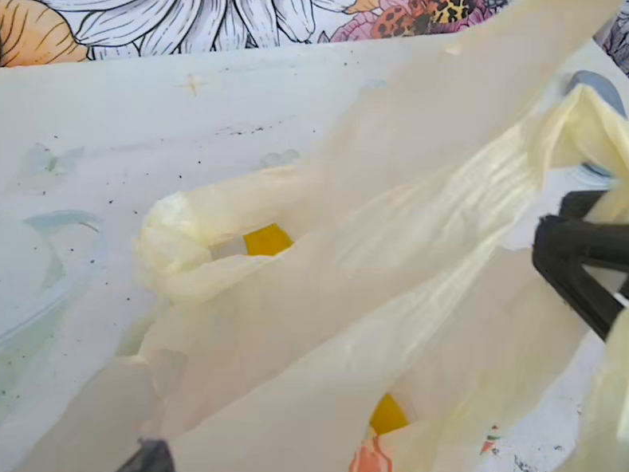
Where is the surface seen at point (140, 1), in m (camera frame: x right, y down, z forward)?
(-0.171, -0.224, 0.566)

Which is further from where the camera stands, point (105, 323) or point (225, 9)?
point (225, 9)

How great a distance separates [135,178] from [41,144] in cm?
8.8

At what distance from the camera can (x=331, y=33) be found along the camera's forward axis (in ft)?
2.169

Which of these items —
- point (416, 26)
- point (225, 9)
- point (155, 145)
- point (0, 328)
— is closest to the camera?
point (0, 328)

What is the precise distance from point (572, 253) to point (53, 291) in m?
0.407

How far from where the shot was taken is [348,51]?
64.9cm

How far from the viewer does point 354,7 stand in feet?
2.105

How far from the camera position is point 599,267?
0.136 m

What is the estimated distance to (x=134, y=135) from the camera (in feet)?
1.784

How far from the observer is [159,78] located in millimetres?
590

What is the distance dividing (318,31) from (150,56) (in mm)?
191

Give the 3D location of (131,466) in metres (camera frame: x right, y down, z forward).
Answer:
(-0.027, 0.033, 0.096)

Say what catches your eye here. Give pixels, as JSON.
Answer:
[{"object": "fake fruits", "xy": [266, 240]}, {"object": "plastic bag", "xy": [459, 219]}]

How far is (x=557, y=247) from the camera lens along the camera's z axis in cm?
14.1

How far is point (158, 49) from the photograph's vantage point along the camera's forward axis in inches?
24.17

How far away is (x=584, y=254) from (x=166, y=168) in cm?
44.5
